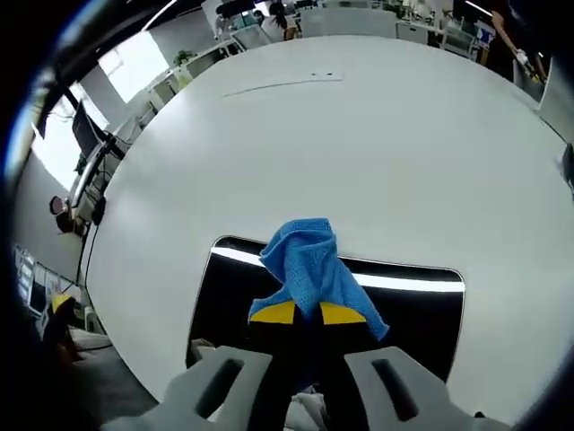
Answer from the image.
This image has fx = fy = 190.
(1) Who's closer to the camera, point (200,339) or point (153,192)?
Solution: Point (200,339).
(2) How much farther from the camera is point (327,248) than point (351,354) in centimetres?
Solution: 4.9 centimetres.
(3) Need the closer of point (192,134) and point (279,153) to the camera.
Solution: Point (279,153).
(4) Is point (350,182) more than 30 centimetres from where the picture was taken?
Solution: No.
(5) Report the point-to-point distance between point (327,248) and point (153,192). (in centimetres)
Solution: 30.9 centimetres.
